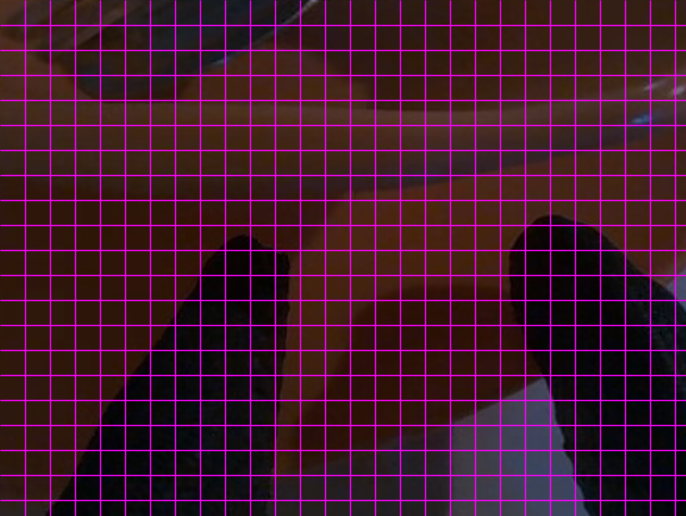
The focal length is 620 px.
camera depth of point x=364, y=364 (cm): 9.9
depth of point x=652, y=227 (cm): 10.7
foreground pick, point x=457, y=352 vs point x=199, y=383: point x=199, y=383
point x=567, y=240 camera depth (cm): 8.5
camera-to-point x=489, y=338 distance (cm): 10.0
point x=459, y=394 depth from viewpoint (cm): 9.5
